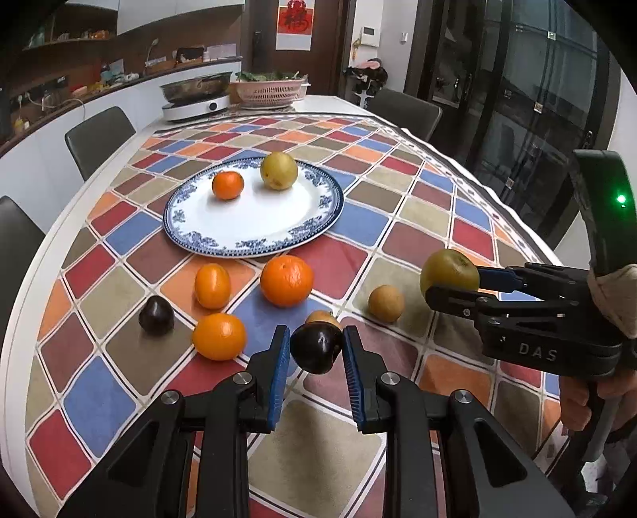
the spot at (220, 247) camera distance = 0.211 meters
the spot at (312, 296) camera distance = 0.198 meters
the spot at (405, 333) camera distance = 0.180 meters
